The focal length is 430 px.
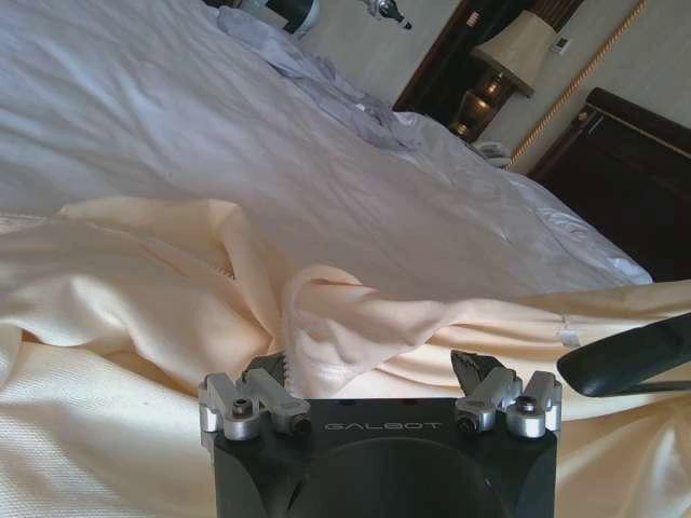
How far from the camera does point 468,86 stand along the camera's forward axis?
343.3 centimetres

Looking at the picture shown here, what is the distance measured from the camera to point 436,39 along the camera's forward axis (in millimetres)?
3472

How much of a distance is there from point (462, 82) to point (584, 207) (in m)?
1.888

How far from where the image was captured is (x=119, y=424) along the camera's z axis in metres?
0.172

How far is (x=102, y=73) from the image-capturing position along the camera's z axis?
468 mm

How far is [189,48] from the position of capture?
2.584ft

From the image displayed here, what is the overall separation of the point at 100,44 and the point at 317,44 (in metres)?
3.117

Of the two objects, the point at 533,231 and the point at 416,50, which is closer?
the point at 533,231

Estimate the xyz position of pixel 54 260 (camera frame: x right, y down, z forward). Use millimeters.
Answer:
(-127, -2, 182)

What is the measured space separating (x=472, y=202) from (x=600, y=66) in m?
1.702

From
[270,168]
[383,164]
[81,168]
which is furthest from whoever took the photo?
[383,164]

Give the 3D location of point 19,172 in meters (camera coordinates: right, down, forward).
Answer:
(-0.226, -0.064, 0.290)

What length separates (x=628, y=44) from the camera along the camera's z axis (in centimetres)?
210.0

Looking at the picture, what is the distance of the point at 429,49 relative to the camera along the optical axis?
3533mm

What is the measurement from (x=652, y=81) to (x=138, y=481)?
2.515 m

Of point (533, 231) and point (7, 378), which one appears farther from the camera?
point (533, 231)

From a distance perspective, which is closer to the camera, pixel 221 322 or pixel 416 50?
pixel 221 322

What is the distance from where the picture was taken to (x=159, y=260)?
25.2 cm

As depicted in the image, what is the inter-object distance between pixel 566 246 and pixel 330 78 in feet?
2.613

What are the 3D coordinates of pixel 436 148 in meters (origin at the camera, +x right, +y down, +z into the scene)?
(0.307, -0.402, 1.467)

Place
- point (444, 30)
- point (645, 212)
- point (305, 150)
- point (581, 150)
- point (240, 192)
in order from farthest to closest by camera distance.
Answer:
point (444, 30) > point (581, 150) > point (645, 212) > point (305, 150) > point (240, 192)

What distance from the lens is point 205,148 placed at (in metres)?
0.493

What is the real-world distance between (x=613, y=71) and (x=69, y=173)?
100.27 inches
